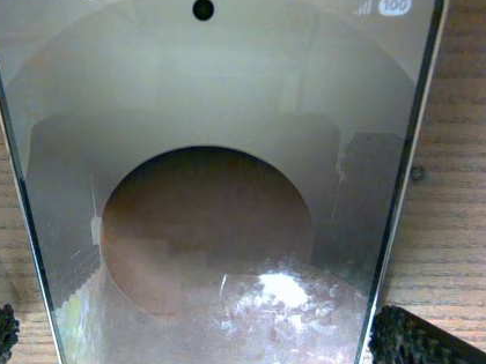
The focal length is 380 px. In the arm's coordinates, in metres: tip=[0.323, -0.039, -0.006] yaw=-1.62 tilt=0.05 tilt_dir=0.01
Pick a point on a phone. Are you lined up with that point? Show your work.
Phone: at (210, 106)
Where the gripper would land: (190, 324)
Gap right in the picture ~ 0.003 m
Gap up in the picture ~ 0.055 m
Picture right, in the arm's axes = (cos(yaw), sin(yaw)) = (cos(-1.62), sin(-1.62)) = (-0.049, -0.999)
Picture up, in the arm's axes = (-sin(yaw), cos(yaw)) = (0.999, -0.049)
Move = gap right * picture right + gap up * picture up = 0.003 * (-0.049, -0.999) + 0.055 * (0.999, -0.049) = (0.055, -0.006) m
Goal = tip + move = (0.323, -0.039) + (0.055, -0.006) = (0.378, -0.045) m
Distance to move = sqrt(0.055**2 + (-0.006)**2) = 0.055 m
Lined up (within 0.02 m)? 0.055 >= 0.02, so no
